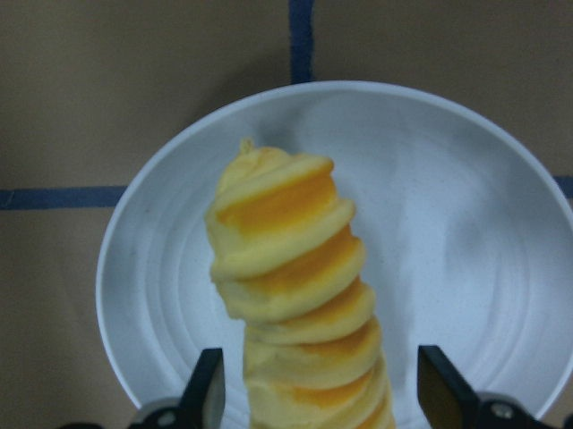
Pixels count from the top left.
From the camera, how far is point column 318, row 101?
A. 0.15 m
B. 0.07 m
A
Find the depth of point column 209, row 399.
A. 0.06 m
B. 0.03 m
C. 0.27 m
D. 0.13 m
D
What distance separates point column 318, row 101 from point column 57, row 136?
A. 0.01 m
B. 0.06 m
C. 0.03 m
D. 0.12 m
D
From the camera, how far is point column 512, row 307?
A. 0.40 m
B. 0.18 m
B
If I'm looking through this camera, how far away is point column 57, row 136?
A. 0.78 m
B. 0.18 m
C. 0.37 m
B
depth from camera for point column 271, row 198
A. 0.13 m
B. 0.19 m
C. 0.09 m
A
